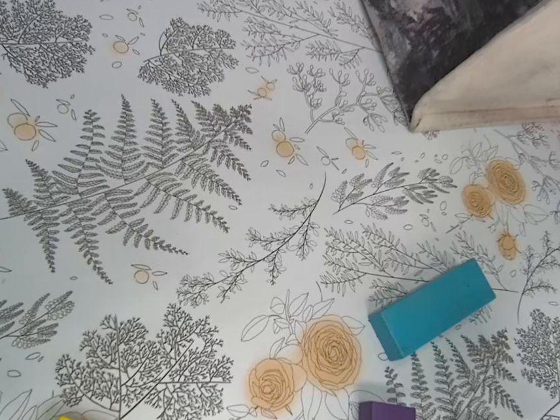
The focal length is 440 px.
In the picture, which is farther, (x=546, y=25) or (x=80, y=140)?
(x=546, y=25)

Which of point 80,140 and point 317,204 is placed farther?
point 317,204

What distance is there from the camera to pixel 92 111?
0.263 meters

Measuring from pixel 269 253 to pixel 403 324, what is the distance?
0.296ft

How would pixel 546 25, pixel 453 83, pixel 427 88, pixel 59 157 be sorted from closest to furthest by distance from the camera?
1. pixel 59 157
2. pixel 546 25
3. pixel 453 83
4. pixel 427 88

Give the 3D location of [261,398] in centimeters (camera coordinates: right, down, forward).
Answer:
(-1.0, 9.6, 23.1)

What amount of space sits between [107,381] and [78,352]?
2.0 centimetres

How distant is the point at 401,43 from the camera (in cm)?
35.9

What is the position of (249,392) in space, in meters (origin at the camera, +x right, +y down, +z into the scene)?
(-0.016, 0.093, 0.230)

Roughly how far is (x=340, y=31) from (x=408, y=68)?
61mm

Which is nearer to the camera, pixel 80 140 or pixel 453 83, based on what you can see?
pixel 80 140

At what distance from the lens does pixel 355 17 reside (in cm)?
38.1

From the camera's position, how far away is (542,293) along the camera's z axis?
332 mm

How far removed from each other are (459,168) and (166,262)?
24.0 cm

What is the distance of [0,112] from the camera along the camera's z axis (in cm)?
24.4

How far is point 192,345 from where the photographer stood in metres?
0.229

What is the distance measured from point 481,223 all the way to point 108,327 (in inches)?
10.74

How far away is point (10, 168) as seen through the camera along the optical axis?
0.234 m

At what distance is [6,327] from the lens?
0.666 ft

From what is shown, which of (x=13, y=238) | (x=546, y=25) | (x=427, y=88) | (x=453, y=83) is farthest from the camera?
(x=427, y=88)

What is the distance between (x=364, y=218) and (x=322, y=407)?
121 millimetres

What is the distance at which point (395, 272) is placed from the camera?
0.965 ft

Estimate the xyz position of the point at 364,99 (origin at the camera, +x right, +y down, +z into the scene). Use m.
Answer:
(0.065, -0.078, 0.347)
